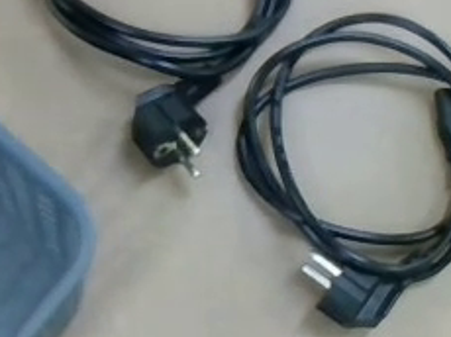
the plug at (167, 126) distance from viewpoint (centimetres)	36.7
the plug at (167, 126) breadth (centimetres)	4.1
